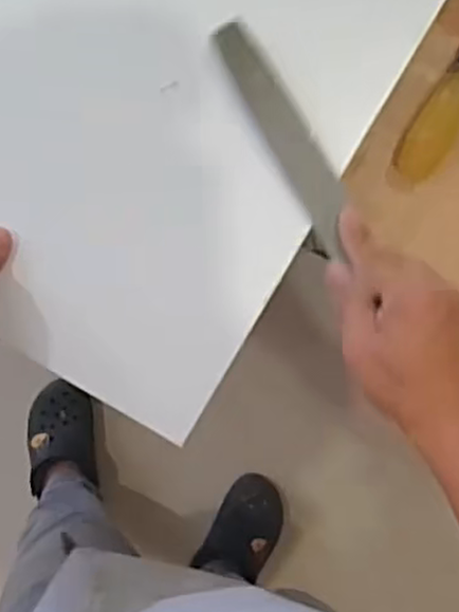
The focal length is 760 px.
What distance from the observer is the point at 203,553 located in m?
1.165

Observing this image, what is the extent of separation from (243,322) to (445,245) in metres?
0.169

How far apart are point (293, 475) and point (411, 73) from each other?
0.840 metres

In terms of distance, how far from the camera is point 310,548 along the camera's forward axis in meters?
1.245

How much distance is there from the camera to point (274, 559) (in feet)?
4.098

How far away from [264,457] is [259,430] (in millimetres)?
45

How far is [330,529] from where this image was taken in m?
1.245

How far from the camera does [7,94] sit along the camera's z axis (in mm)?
518

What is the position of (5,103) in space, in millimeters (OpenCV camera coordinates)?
(-154, -139, 517)

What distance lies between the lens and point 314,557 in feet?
4.074

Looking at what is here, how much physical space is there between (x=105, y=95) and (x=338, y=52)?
0.186 metres

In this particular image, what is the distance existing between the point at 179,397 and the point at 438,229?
229 mm

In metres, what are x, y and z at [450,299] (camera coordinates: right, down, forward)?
(0.131, -0.003, 0.459)

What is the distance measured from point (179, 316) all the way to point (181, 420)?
0.235ft

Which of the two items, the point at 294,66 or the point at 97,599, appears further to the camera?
the point at 294,66

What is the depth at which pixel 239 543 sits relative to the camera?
1188 millimetres

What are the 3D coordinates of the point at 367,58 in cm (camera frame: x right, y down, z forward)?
(10.4, -18.7, 59.0)

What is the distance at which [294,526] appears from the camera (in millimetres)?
1255

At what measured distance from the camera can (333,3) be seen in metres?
0.581
